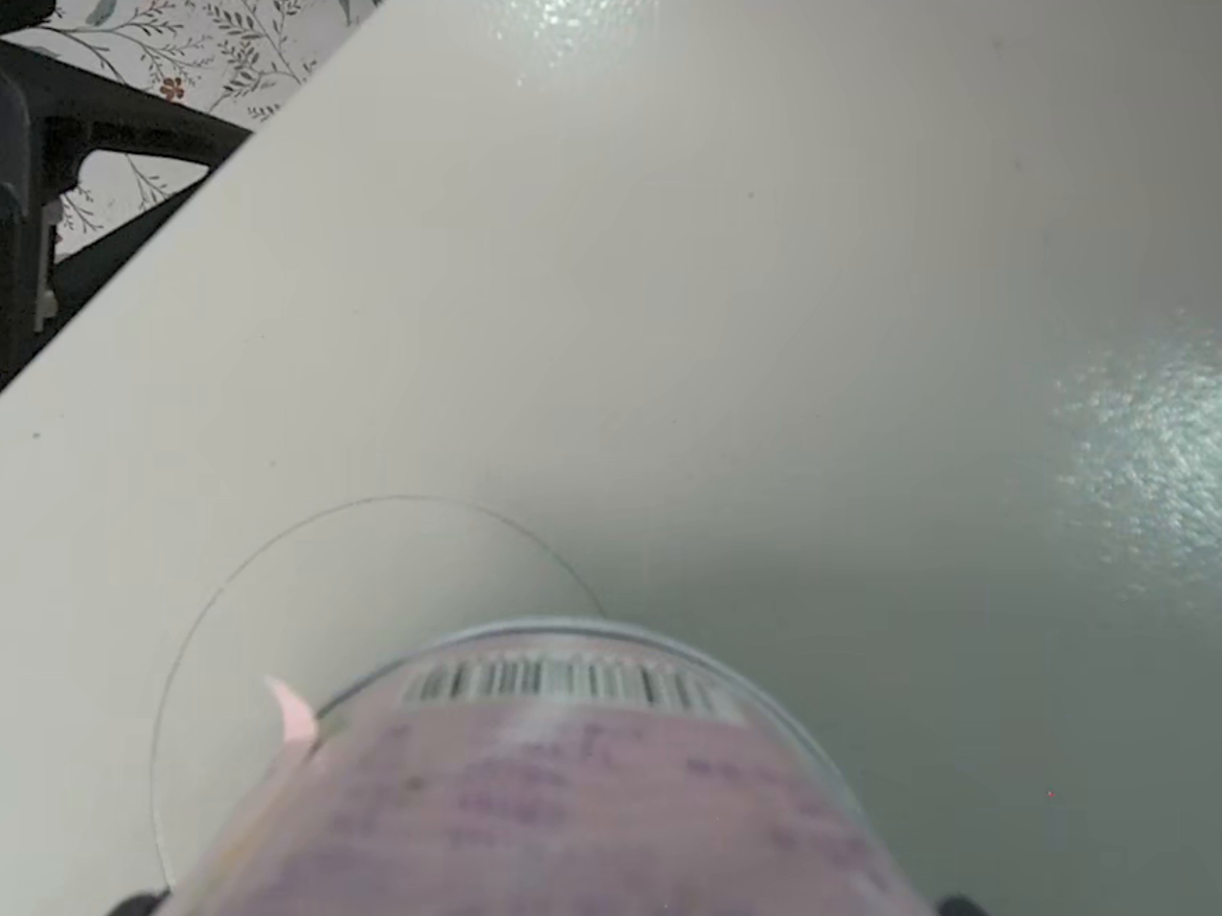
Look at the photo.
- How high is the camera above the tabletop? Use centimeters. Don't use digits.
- twelve centimetres
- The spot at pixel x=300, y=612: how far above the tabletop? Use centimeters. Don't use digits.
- zero centimetres
